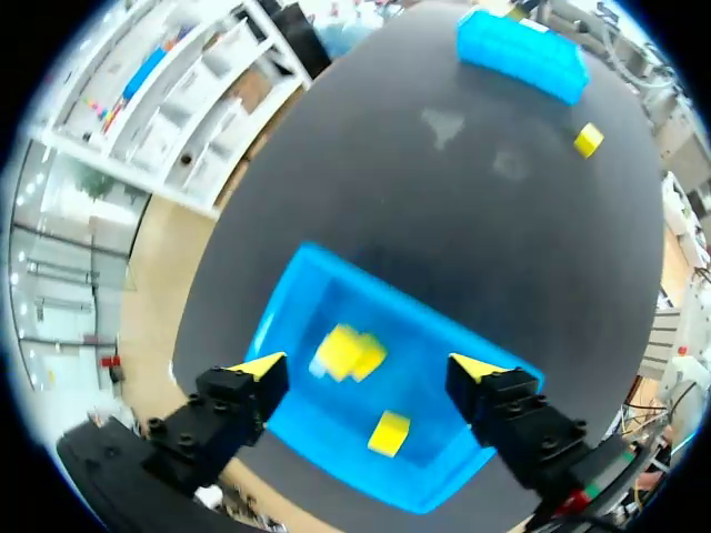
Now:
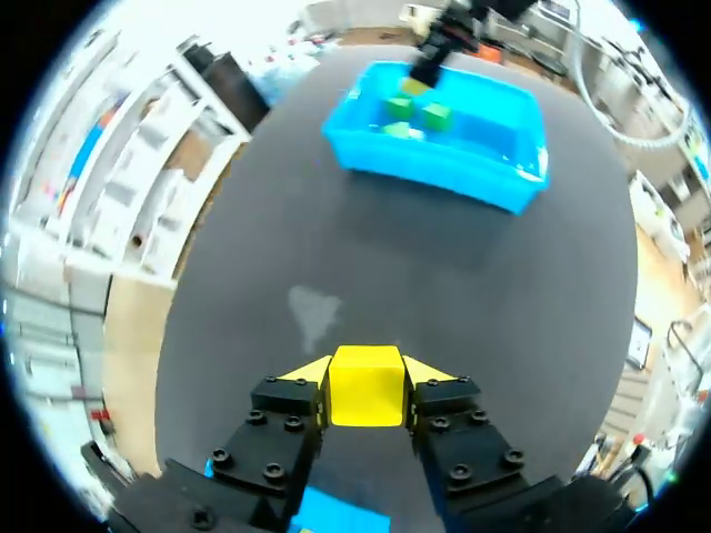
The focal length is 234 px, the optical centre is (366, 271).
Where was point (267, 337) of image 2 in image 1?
[398, 138]
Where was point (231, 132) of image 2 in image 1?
[292, 73]
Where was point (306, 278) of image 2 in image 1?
[437, 104]
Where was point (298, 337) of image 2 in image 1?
[431, 137]
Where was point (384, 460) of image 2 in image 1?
[515, 257]
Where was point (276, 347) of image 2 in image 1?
[408, 145]
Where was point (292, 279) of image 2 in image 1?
[424, 104]
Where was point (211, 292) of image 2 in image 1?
[331, 117]
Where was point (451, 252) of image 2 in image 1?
[538, 111]
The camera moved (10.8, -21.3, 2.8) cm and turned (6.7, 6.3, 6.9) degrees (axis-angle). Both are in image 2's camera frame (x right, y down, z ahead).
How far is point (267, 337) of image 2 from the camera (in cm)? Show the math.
Same point in image 1: (398, 138)
Lens distortion: too large to triangulate
Depth ≈ 24.8 cm
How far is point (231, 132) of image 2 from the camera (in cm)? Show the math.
Same point in image 1: (292, 73)
Lens distortion: too large to triangulate
Depth ≈ 116.3 cm
